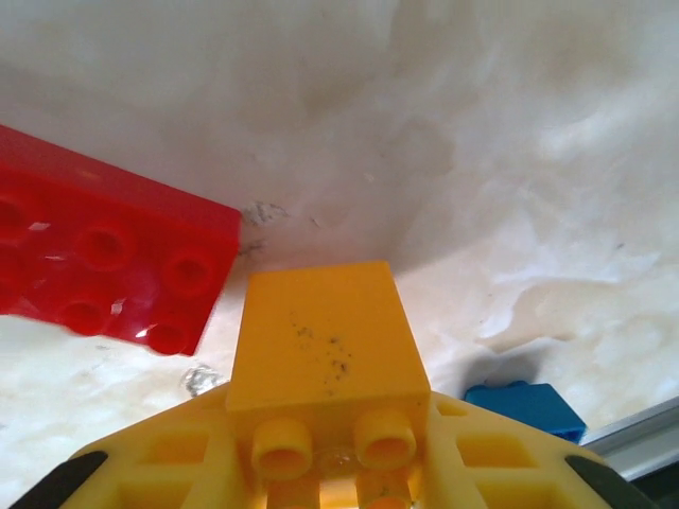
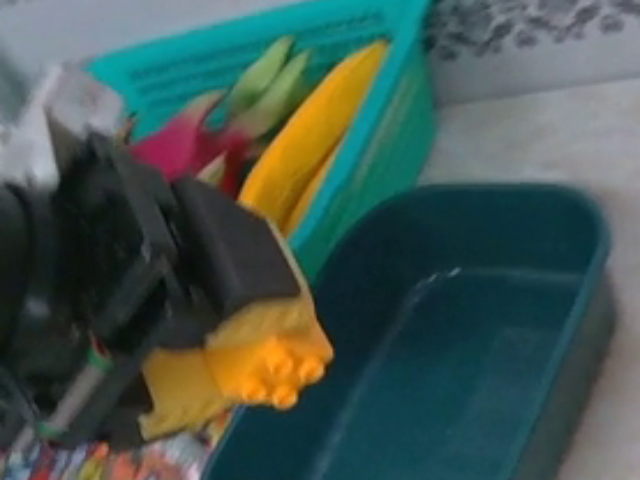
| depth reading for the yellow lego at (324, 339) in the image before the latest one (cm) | 8.0 |
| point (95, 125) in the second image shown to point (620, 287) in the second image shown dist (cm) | 30.1 |
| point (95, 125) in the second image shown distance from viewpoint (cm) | 33.0 |
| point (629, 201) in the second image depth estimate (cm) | 53.6 |
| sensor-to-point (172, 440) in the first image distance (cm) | 6.8 |
